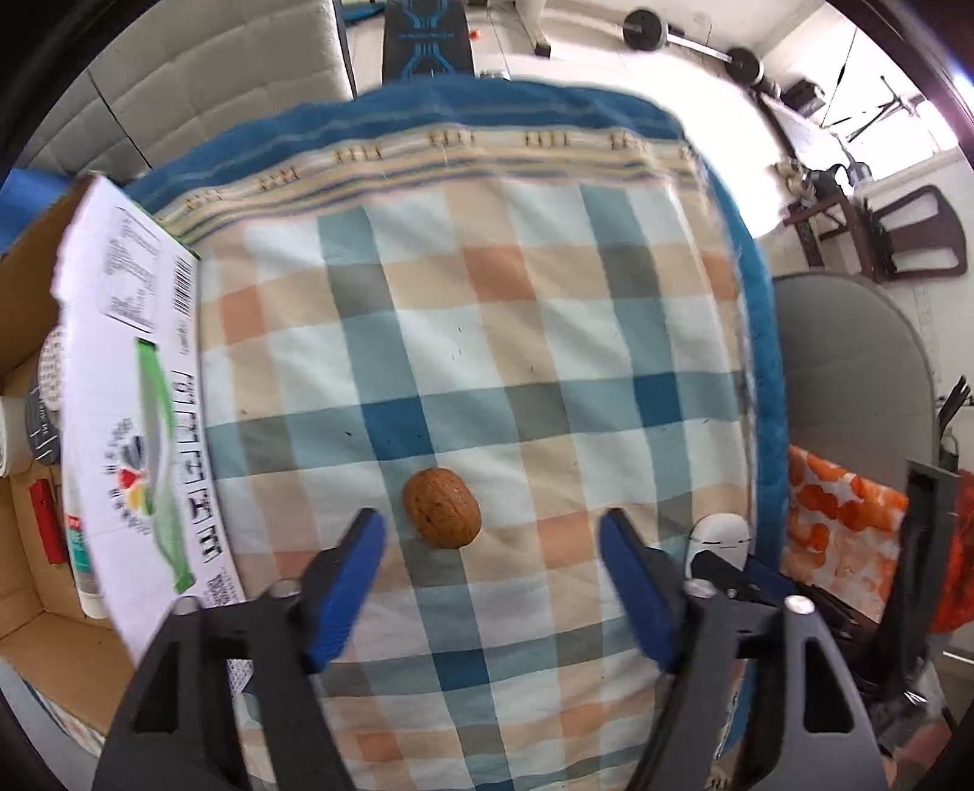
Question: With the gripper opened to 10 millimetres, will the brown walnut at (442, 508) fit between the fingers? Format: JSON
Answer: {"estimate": false}

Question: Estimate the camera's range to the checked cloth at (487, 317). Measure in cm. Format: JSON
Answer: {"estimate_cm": 17.5}

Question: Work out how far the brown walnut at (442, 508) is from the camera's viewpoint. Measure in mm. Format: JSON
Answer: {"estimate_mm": 161}

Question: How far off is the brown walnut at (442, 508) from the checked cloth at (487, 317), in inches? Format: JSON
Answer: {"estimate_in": 3.6}

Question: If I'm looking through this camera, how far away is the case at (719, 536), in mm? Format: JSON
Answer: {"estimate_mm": 186}

